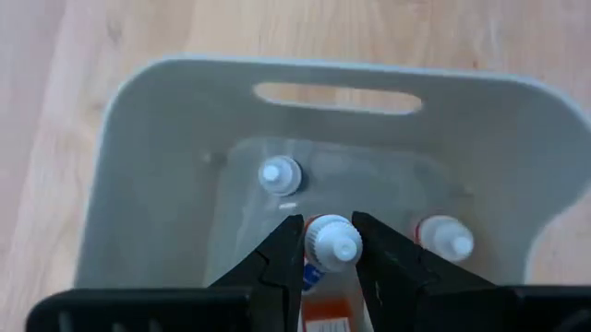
**Question:** Range to the tray near [138, 158]?
**Answer:** Close to 4.2 inches.

**Question:** Compute the norm of the vector from the tray near [138, 158] to the spot at [329, 17].
**Answer:** ~5.0 inches

**Question:** is the camera less than 2 inches away from the bottle near [333, 242]
Write 1 for yes and 0 for no.
**Answer:** 0

**Question:** What distance is the spot at [247, 271] from the camera at?
**Answer:** Roughly 2.6 inches.

**Question:** Looking at this photo, is the spot at [387, 274] farther from the camera than the spot at [186, 231]? Write 1 for yes and 0 for no.
**Answer:** 0

**Question:** The spot at [390, 36] is how far from the camera?
**Answer:** About 6.3 inches from the camera.

**Question:** the camera and the spot at [111, 253] more than 5 inches apart? Write 1 for yes and 0 for no.
**Answer:** 0

**Question:** what is distance of the spot at [536, 42] to the camera
**Answer:** Maybe 5.8 inches.

